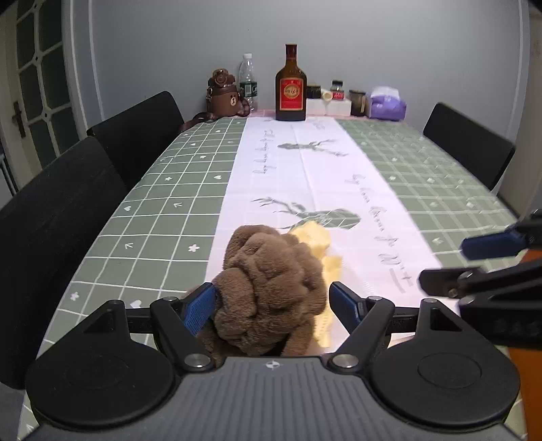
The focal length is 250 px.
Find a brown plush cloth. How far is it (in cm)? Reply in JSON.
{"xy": [268, 292], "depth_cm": 14.3}
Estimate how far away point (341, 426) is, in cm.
3.8
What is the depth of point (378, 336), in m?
0.071
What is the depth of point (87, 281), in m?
0.258
